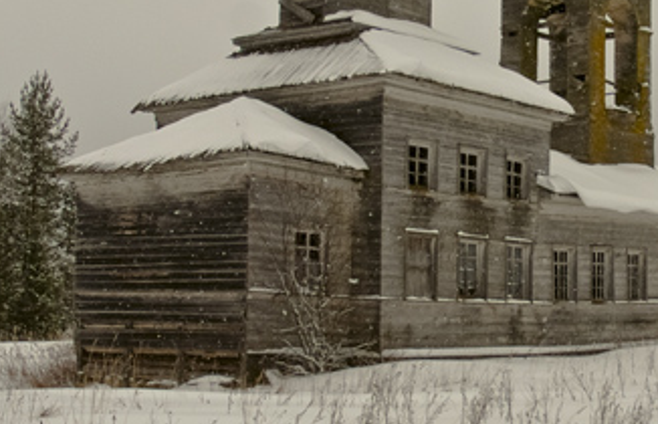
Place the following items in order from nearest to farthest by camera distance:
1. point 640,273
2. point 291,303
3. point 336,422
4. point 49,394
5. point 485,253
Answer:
point 336,422 → point 49,394 → point 291,303 → point 485,253 → point 640,273

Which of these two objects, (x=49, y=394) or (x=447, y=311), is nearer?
(x=49, y=394)

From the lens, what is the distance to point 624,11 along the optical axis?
32037mm

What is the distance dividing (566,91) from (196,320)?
1436 centimetres

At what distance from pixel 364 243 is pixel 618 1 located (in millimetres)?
13939

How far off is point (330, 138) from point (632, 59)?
13.6 metres

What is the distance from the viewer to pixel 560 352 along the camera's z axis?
982 inches

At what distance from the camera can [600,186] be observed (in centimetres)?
2730

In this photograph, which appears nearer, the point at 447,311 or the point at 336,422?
the point at 336,422

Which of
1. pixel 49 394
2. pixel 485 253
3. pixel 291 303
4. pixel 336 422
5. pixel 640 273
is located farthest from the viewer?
pixel 640 273

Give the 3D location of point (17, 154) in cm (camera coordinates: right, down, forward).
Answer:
(-1023, -196, 4056)

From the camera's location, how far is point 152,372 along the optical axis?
20710mm

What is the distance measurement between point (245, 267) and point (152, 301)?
86.8 inches

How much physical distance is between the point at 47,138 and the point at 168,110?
1674 cm

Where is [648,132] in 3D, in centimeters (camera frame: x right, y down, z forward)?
(882, -218, 3175)

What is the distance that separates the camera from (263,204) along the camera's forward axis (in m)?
19.8

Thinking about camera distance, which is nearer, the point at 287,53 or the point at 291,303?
the point at 291,303

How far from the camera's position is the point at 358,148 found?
21.9 m

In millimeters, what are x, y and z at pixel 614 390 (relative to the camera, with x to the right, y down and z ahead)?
(3104, 1947, 12696)

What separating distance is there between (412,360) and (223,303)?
3.73m

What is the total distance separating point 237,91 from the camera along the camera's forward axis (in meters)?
23.5

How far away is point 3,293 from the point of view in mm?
37149

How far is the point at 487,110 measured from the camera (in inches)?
931
